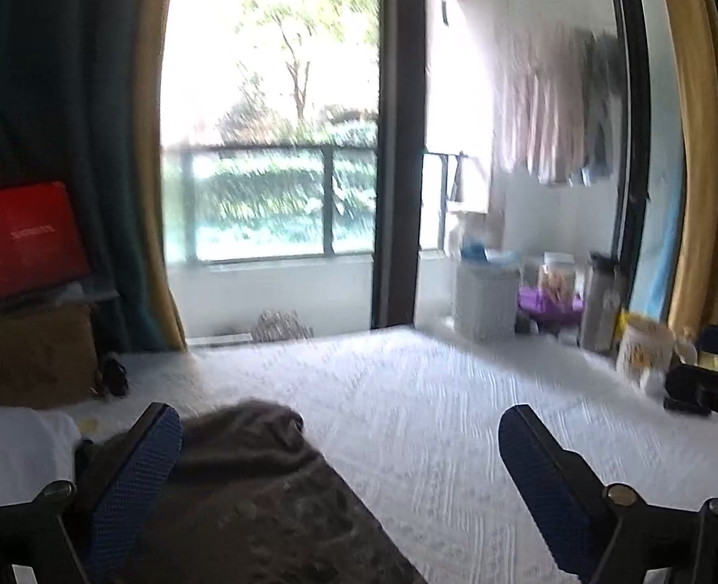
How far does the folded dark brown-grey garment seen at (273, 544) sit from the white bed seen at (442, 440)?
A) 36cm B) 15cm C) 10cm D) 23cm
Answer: D) 23cm
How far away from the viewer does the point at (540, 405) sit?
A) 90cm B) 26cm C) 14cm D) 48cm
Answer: D) 48cm
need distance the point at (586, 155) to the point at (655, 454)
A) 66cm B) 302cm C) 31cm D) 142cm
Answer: D) 142cm
